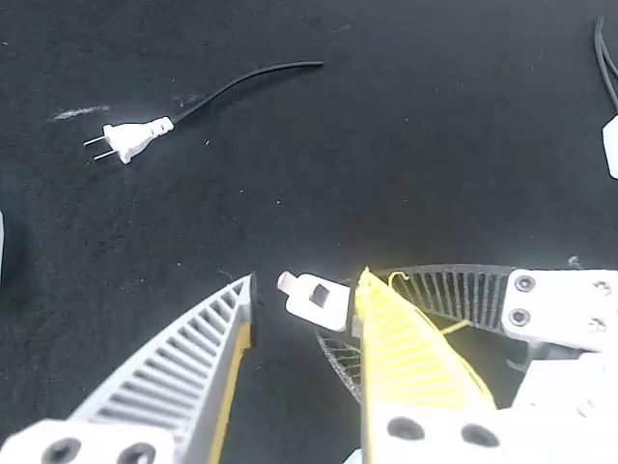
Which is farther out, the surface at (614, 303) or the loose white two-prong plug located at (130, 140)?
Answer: the loose white two-prong plug located at (130, 140)
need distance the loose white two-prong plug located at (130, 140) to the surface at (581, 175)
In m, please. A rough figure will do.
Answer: about 0.32 meters
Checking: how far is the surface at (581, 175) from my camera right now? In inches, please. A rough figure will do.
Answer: about 13 inches
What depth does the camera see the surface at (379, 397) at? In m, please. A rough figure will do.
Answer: about 0.08 meters
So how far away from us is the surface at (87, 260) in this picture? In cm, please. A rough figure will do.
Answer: about 23 centimeters
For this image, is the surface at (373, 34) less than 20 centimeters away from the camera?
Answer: nope
